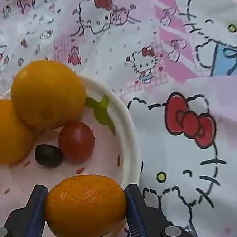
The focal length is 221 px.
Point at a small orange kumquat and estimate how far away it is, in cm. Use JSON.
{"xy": [86, 207], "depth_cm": 9.6}
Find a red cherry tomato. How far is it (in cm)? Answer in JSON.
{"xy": [76, 141], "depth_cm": 17.7}
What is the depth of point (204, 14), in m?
0.171
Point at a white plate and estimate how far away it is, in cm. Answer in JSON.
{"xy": [130, 147], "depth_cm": 15.3}
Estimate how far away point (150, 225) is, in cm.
7.9
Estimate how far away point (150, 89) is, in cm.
17.4
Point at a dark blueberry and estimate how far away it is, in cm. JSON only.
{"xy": [48, 155], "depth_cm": 19.0}
